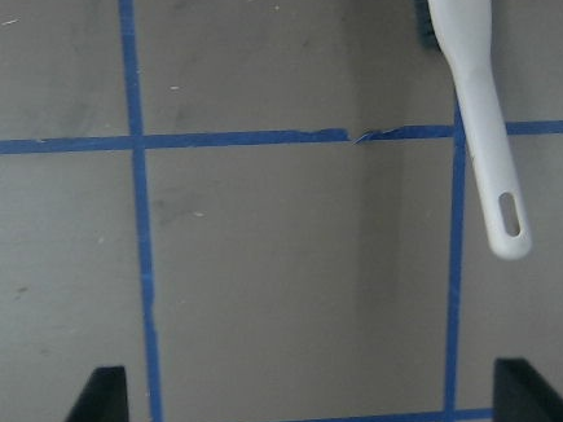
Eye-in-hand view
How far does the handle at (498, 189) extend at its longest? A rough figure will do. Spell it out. one hundred twenty millimetres
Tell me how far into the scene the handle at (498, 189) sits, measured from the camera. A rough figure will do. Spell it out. three hundred sixty-nine millimetres
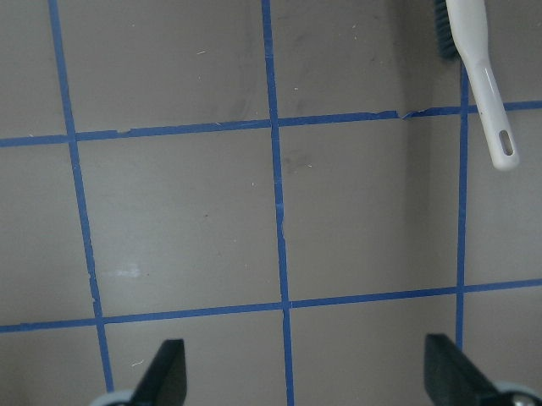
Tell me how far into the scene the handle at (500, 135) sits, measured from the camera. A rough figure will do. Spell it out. four hundred fourteen millimetres
